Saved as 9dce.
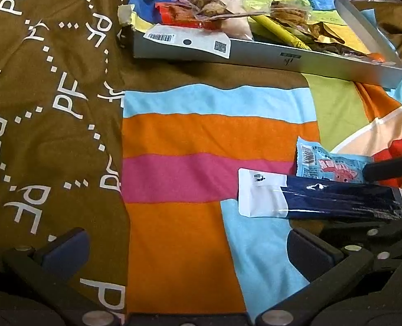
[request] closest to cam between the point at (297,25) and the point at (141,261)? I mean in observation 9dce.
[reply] point at (141,261)
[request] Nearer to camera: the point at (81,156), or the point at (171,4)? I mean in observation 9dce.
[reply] point at (81,156)
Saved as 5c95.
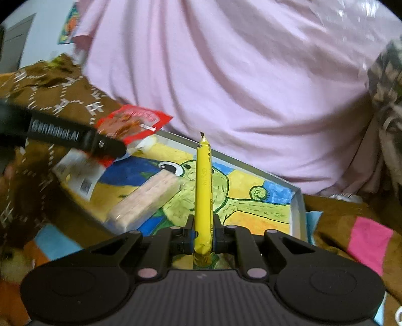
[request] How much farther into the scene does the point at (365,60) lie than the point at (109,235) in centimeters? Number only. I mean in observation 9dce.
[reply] 14.0
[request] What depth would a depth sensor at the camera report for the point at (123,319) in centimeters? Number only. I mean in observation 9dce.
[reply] 6.0
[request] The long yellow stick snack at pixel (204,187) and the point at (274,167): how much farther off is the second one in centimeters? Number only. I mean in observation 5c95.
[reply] 25.2
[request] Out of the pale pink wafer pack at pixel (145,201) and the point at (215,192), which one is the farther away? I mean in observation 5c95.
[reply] point at (215,192)
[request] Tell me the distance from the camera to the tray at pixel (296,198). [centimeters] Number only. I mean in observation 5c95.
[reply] 33.1
